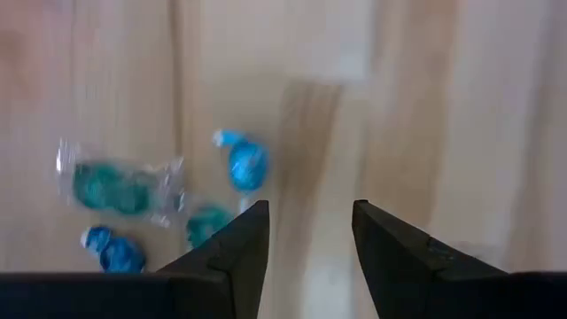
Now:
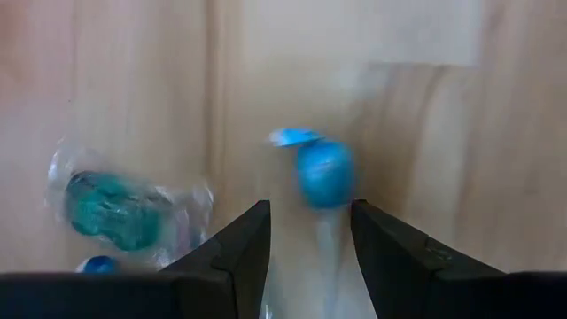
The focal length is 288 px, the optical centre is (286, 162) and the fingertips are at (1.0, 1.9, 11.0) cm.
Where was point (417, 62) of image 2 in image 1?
[325, 80]
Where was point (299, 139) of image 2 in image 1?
[231, 142]
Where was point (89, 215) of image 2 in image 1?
[94, 193]
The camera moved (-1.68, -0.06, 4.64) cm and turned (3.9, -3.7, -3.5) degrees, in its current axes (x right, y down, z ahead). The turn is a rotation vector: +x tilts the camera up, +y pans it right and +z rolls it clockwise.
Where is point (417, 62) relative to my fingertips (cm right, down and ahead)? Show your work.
Match in image 1: (325, 80)
Lens distortion: small
Without the rotation = (325, 80) rotated by (-3.9, 3.7, 3.5) degrees = (348, 103)
Parallax in x = 348 − 417 = -69 px
Pixels from centre = 348 − 286 = 62 px
Depth = (focal length × move right − pixels from centre × move ahead) ÷ parallax = (288 × (-1.68) − 62 × 4.64) ÷ (-69) = (-483.84 − 287.68) ÷ (-69) = -771.52 ÷ (-69) = 11.2 cm
Right of the camera = (x − centre x) × depth ÷ focal length = (417 − 286) × 11.2 ÷ 288 = 5.1 cm
Down from the camera = (y − centre y) × depth ÷ focal length = (62 − 162) × 11.2 ÷ 288 = -3.9 cm
From the fingertips = (right, down, depth) − fingertips = (5.1, -3.9, 11.2) − (1.0, 1.9, 11.0) = (4.1, -5.8, 0.2) cm
Between the fingers? no
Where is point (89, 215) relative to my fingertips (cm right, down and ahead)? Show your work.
Match in image 1: (94, 193)
Lens distortion: small
Without the rotation = (94, 193) rotated by (-3.9, 3.7, 3.5) degrees = (116, 200)
Parallax in x = 116 − 89 = 27 px
Pixels from centre = 116 − 286 = -170 px
Depth = (focal length × move right − pixels from centre × move ahead) ÷ parallax = (288 × (-1.68) − (-170) × 4.64) ÷ 27 = (-483.84 − (-788.8)) ÷ 27 = 304.96 ÷ 27 = 11.3 cm
Right of the camera = (x − centre x) × depth ÷ focal length = (89 − 286) × 11.3 ÷ 288 = -7.7 cm
Down from the camera = (y − centre y) × depth ÷ focal length = (215 − 162) × 11.3 ÷ 288 = 2.1 cm
From the fingertips = (right, down, depth) − fingertips = (-7.7, 2.1, 11.3) − (1.0, 1.9, 11.0) = (-8.7, 0.2, 0.3) cm
Between the fingers? no
